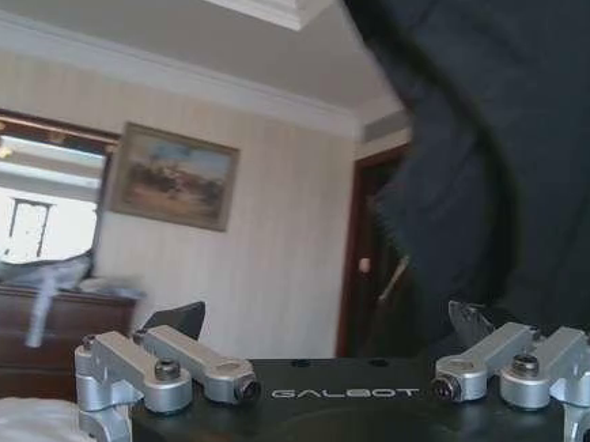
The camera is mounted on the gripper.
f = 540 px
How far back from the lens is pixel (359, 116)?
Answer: About 433.5cm.
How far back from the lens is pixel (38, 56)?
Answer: About 338.0cm.
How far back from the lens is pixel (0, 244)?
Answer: About 316.7cm.
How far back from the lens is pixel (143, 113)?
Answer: About 364.0cm.
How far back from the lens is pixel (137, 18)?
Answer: About 314.2cm.
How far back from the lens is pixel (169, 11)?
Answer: About 302.3cm.
